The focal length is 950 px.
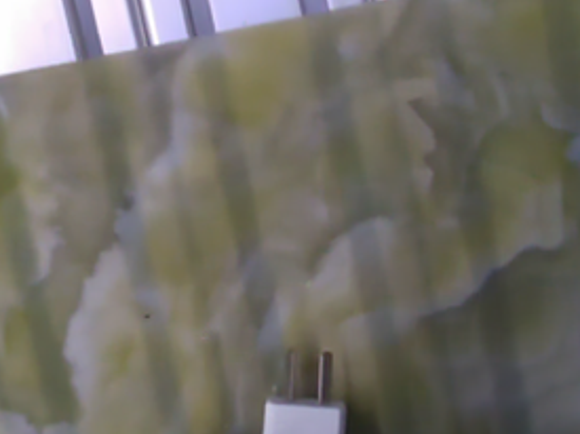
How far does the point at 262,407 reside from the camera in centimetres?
33.9

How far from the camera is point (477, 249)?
333mm

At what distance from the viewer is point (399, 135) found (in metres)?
0.332

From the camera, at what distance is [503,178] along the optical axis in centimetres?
33.1

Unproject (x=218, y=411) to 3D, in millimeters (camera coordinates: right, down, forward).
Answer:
(-26, 70, 340)

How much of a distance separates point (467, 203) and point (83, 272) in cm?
13.8

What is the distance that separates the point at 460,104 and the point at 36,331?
170 mm

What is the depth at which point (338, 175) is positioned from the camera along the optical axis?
33.4cm

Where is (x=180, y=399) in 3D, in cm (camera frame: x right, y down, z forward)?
(-4.0, 6.6, 34.1)

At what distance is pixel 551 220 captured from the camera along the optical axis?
1.086 ft

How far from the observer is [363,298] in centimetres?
33.6

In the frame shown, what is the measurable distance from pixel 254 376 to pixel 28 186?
104mm

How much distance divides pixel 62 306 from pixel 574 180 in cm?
18.6

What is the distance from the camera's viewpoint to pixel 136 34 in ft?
1.103

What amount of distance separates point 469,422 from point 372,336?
4.7 centimetres

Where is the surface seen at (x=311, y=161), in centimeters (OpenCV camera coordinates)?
(0.7, -1.9, 33.4)

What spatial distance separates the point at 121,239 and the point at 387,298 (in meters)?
0.097

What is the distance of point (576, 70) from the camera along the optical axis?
32.9 cm
